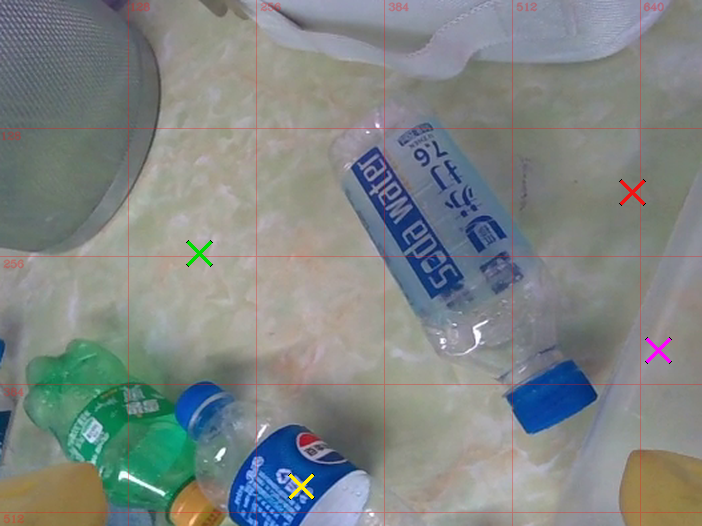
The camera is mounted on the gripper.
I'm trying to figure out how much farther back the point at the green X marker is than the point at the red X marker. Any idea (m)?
0.119
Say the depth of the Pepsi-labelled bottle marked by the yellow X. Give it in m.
0.225
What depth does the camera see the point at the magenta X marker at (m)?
0.219
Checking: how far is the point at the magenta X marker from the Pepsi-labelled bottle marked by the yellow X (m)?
0.166
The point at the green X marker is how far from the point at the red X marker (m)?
0.263
